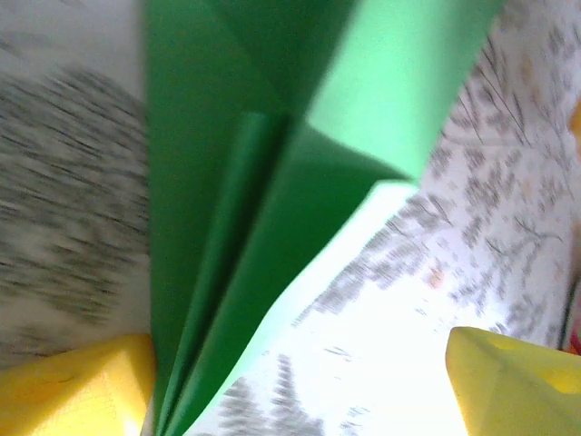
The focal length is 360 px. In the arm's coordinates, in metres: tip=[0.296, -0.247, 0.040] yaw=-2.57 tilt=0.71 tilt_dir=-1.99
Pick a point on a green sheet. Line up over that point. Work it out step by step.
Green sheet: pixel (239, 229)
Where the gripper would land: (265, 326)
Offset right in the picture ≈ -0.008 m
Offset up in the picture ≈ 0.031 m
Picture right, in the arm's axes = (cos(yaw), sin(yaw)) = (cos(-2.57), sin(-2.57)) = (-0.841, -0.541)
Picture up, in the arm's axes = (-sin(yaw), cos(yaw)) = (0.541, -0.841)
Move = offset right * picture right + offset up * picture up = -0.008 * (-0.841, -0.541) + 0.031 * (0.541, -0.841) = (0.023, -0.022) m
Target = tip + move = (0.296, -0.247) + (0.023, -0.022) = (0.319, -0.269) m
Length of the move = sqrt(0.023^2 + (-0.022)^2) = 0.032 m
Lined up before moving (within 0.02 m)? 0.032 >= 0.02, so no
